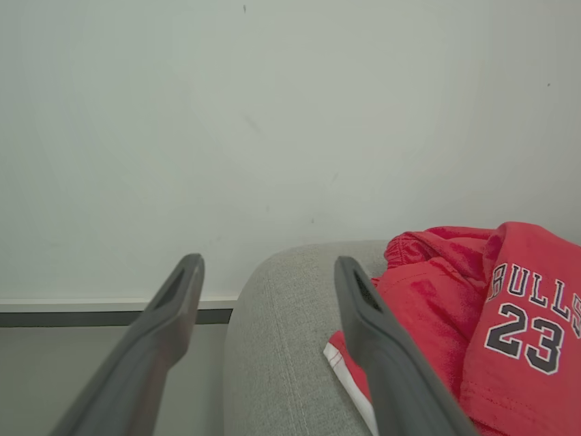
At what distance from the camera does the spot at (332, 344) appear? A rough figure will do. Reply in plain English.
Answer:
Estimated at 23 cm.
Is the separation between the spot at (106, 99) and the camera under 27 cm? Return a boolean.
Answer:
False
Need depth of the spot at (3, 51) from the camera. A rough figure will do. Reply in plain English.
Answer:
45 cm from the camera.
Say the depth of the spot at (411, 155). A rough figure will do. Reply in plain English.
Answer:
It's roughly 62 cm from the lens.
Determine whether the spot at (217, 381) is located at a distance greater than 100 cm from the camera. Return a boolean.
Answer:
False
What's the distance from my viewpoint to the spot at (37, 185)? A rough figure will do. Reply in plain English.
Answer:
It's 53 cm away.
